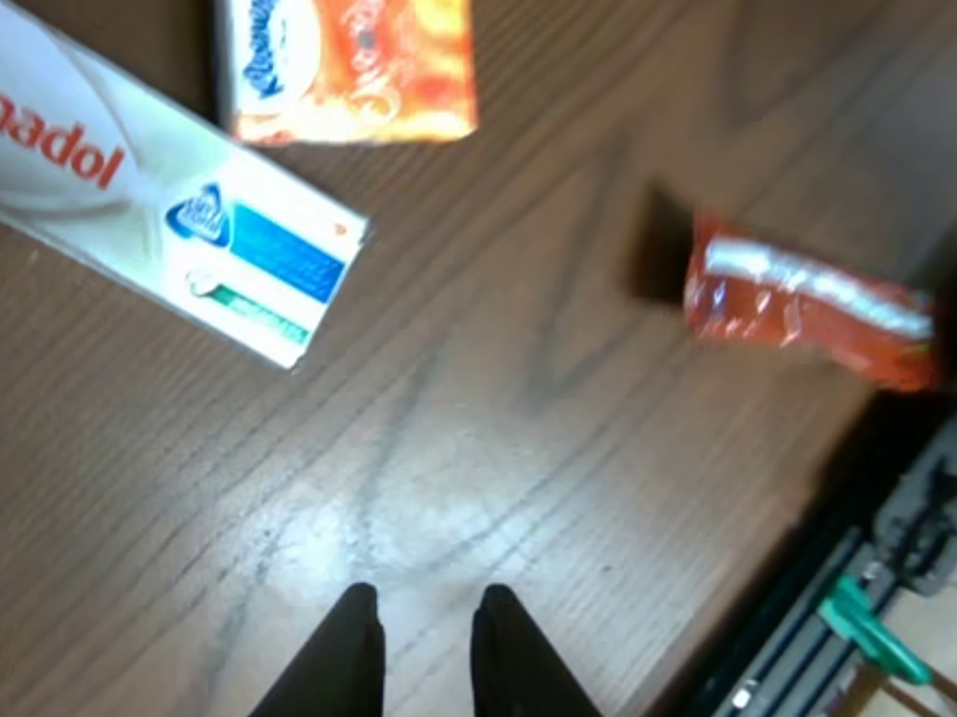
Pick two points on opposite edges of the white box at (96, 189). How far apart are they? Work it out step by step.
Actual size ≈ 4.9 cm
Edge pixels: (64, 250), (151, 90)
Size in the image = √((151 - 64)² + (250 - 90)²) = 182 px
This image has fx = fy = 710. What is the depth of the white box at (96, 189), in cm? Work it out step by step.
Depth = focal length · actual size / size in the image = 710 · 4.9 / 182 = 19.1 cm
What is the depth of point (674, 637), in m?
0.326
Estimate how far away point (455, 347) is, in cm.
26.1
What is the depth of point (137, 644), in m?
0.234
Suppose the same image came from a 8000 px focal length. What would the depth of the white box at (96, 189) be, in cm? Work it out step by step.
Depth = focal length · actual size / size in the image = 8000 · 4.9 / 182 = 215.4 cm
